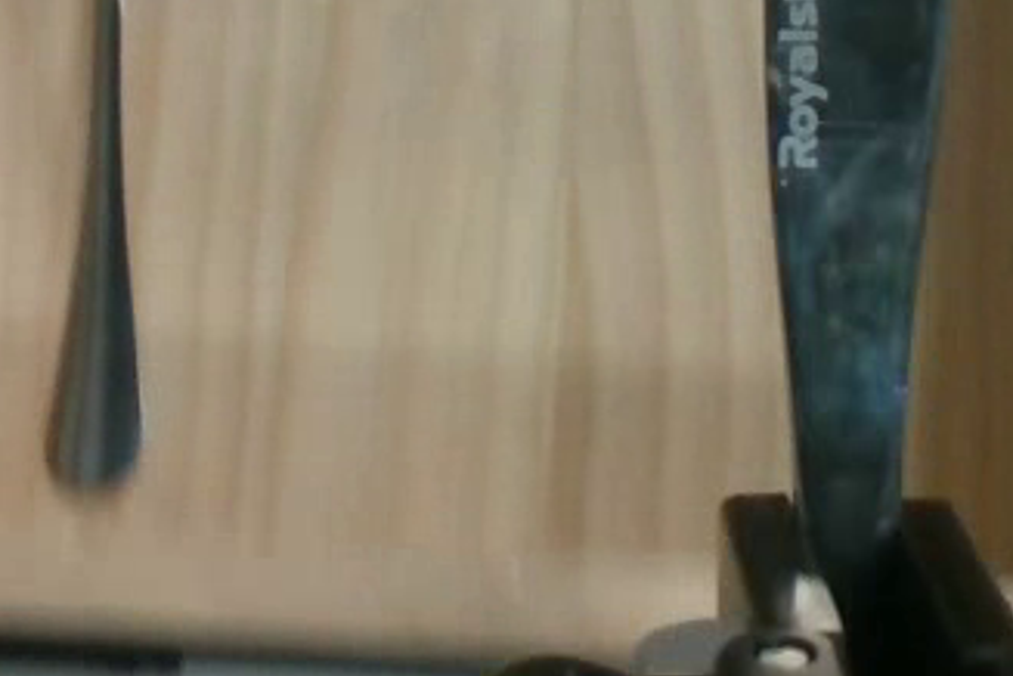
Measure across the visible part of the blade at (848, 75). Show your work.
Actual span ≈ 1.5 cm
Edge pixels: (769, 75), (940, 75)
Apparent span = 940 - 769 = 171 px
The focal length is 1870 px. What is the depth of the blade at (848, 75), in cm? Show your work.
Depth = focal length × actual span / apparent span = 1870 × 1.5 / 171 = 16.4 cm
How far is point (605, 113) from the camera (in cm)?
42.1
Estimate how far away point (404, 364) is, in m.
0.411
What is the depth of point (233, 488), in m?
0.405
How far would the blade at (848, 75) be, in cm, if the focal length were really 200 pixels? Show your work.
Depth = focal length × actual span / apparent span = 200 × 1.5 / 171 = 1.8 cm
